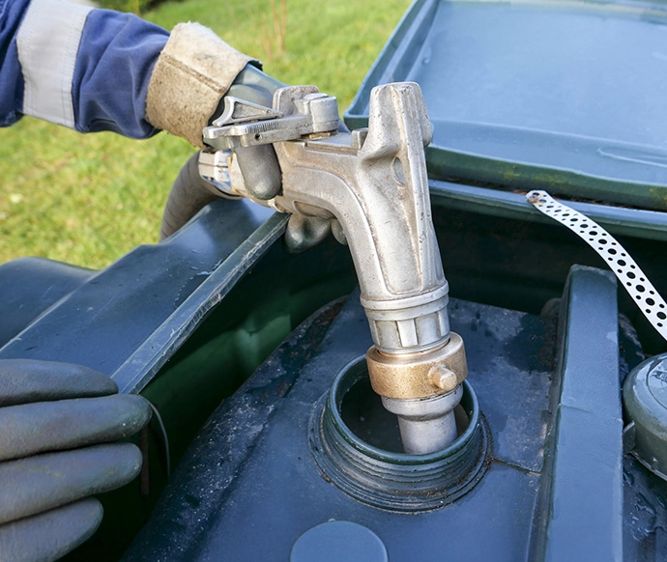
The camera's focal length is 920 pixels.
Say whether the worn brass fitting is located less than 28 cm from the camera that shot this.
no
How far apart, point to point, are the worn brass fitting at 419,371 and the fuel nozzle at 375,236 (cm)? Reply in plain English.
Approximately 8.8 cm.
whether the leather glove cuff at 191,80 is farther from the viewer than the fuel nozzle at 375,236
yes
Give the depth of the glove at 198,106 relative to the camera. (Unit: cm) Reply in plain English.
Its depth is about 73.3 cm.
how much further is pixel 324,252 than pixel 597,368 from the cam
(Unit: cm) Reply in plain English.
Close to 18.3 cm.
Can you measure the glove at 198,106 to the leather glove cuff at 191,80 (cm)? Reply in plain English.
Around 2.1 cm, point to point.
what's the real distance pixel 581,368 to pixel 597,368
(Unit: cm) Reply in plain English.
Close to 1.1 cm.
